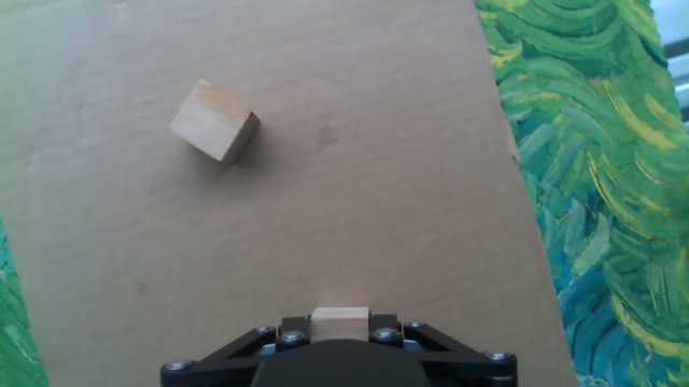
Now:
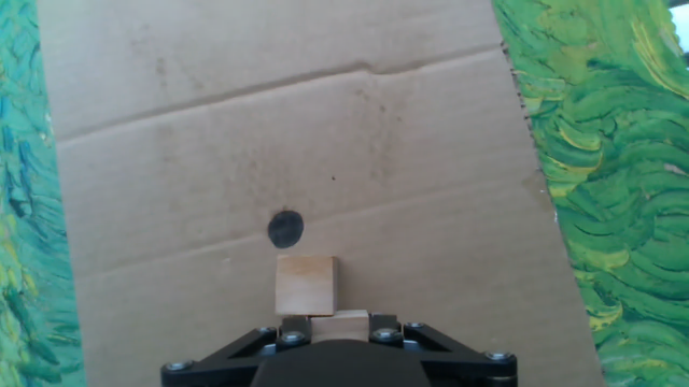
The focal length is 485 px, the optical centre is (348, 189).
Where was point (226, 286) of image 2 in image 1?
[122, 31]
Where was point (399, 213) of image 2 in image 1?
out of view
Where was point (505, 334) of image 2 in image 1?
[410, 70]
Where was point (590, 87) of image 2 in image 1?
out of view
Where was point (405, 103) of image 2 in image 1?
out of view
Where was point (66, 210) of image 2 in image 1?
out of view
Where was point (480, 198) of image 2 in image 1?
out of view
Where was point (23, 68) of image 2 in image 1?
out of view
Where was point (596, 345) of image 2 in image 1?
[496, 80]
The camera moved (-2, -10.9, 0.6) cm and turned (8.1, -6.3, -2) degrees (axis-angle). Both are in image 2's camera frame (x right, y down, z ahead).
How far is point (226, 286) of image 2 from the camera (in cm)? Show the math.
Same point in image 1: (122, 31)
Lens distortion: small
Without the rotation = (122, 31) rotated by (-8.1, 6.3, 2) degrees = (195, 103)
Shift in y = 103 − 286 = -183 px
Pixels from centre = 103 − 189 = -86 px
Depth = (focal length × move down − pixels from centre × move ahead) / shift = (485 × (-10.9) − (-86) × 0.6) / (-183) = (-5286.5 − (-51.6)) / (-183) = -5234.9 / (-183) = 28.6 cm
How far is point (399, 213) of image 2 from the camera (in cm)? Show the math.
Same point in image 1: out of view, so can't triangulate
Depth ≈ 28.6 cm
